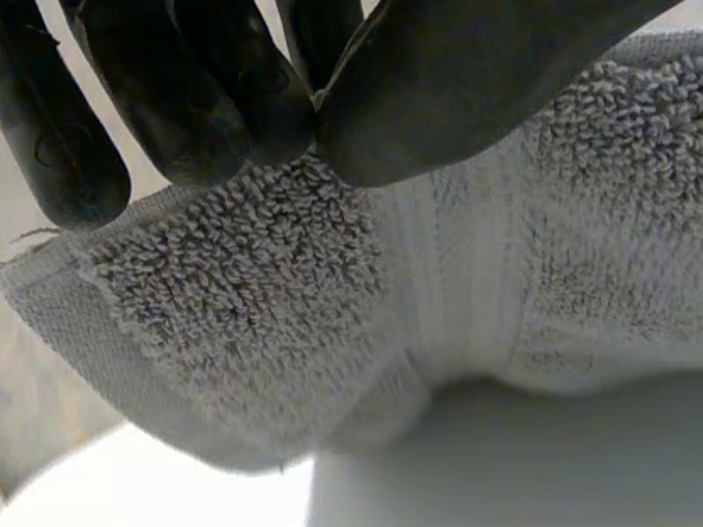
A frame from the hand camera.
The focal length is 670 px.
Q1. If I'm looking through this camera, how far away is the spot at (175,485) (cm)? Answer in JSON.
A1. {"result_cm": 47.3}

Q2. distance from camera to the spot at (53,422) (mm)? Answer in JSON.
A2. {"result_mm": 611}

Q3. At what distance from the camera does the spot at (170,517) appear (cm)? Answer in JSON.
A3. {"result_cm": 43.7}

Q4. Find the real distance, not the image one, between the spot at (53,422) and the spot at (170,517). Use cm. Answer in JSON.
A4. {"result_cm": 23.8}

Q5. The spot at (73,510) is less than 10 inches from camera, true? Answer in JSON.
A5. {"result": false}

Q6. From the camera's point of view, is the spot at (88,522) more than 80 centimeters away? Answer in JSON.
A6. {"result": false}

